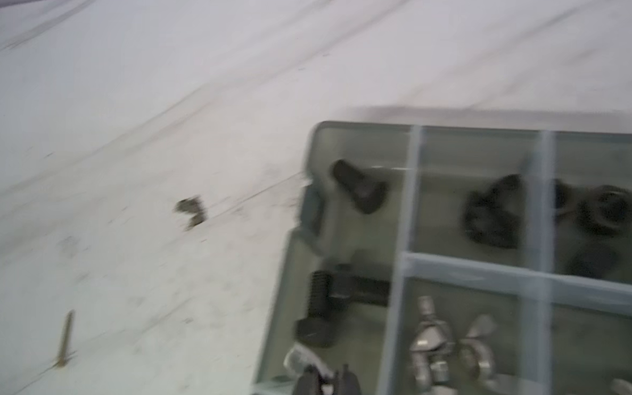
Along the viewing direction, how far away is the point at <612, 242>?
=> approx. 0.197 m
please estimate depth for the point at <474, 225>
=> approx. 0.218 m
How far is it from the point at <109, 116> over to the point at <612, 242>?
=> approx. 0.424 m
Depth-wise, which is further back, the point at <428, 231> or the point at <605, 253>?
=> the point at <428, 231>
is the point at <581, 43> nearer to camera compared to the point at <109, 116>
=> yes
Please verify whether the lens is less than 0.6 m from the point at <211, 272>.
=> yes
